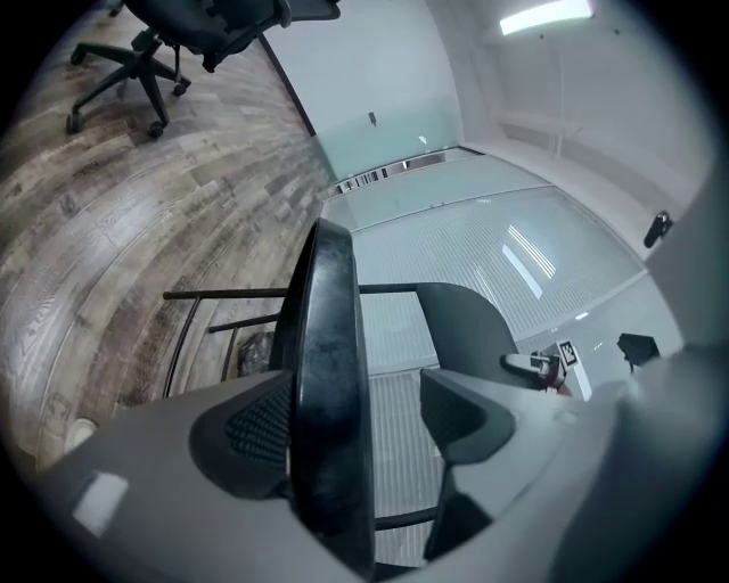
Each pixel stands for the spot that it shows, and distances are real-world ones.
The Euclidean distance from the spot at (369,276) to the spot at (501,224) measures 90.4 centimetres.
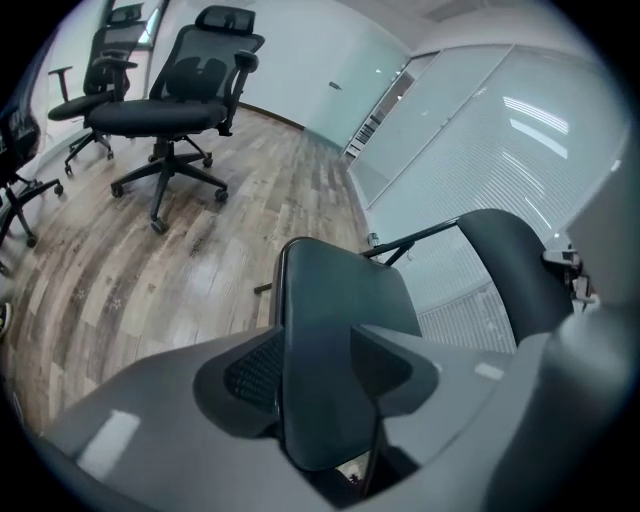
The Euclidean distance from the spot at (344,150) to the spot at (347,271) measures 322.6 centimetres.
